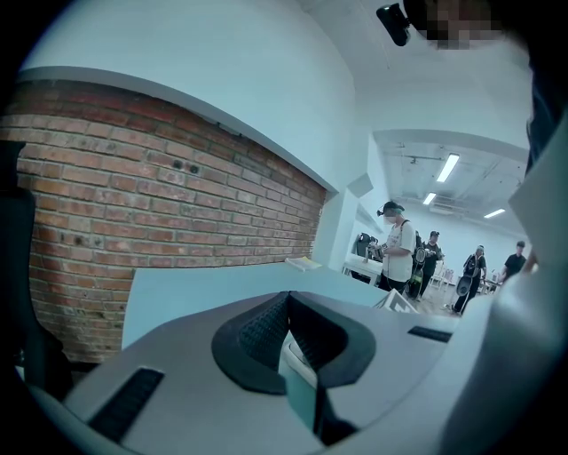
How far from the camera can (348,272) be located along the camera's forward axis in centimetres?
199.1

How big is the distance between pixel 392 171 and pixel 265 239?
4.060 m

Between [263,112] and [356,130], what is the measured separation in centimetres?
108.1

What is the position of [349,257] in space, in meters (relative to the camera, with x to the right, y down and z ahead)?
(0.875, 0.430, 1.717)

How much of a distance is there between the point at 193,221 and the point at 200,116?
46.4cm

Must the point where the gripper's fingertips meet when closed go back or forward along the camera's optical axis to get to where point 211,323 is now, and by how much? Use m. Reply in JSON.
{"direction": "back", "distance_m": 0.052}

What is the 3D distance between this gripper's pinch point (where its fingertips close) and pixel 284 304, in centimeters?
1.8

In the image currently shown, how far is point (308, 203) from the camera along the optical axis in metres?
1.069

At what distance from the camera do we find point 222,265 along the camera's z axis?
0.651 meters

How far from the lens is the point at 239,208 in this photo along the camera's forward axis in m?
0.664

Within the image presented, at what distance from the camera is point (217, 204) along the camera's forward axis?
0.584 meters

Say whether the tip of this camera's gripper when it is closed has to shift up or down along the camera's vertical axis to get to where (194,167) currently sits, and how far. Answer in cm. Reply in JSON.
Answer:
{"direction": "up", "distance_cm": 30.1}

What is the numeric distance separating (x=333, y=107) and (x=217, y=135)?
947 millimetres

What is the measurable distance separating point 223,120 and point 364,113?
4.876ft

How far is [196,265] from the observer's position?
1.815 feet

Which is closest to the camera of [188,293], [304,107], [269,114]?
[188,293]

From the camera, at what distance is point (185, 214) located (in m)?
0.491

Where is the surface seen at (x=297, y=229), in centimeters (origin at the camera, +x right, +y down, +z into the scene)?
(9.5, 2.9, 103.5)

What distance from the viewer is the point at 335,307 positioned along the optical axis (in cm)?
7.7

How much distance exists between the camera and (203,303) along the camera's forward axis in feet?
1.191

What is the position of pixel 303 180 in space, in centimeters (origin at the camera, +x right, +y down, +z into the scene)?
(13.9, -34.2, 97.8)

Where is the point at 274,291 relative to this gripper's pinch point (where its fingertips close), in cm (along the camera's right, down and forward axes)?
(-5.7, 24.0, 45.8)

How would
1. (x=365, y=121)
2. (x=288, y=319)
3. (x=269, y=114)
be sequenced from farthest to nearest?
(x=365, y=121), (x=269, y=114), (x=288, y=319)

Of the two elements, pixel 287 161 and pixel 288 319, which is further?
pixel 287 161

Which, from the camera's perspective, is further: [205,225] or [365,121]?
[365,121]

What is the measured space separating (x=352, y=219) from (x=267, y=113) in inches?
48.85

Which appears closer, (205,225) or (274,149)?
(205,225)
